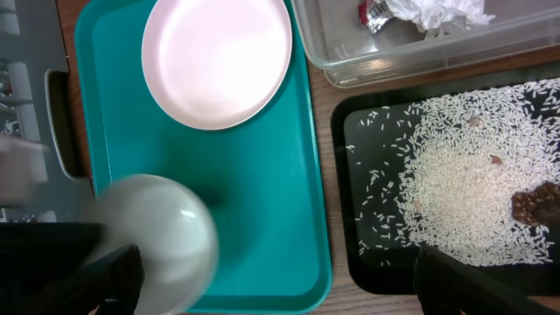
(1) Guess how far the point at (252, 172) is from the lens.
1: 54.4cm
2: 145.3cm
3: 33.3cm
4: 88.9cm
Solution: 3
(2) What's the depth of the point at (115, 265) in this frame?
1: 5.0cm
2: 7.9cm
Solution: 2
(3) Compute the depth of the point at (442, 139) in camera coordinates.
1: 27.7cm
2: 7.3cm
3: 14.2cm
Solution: 1
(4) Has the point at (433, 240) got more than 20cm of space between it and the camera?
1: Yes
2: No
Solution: 1
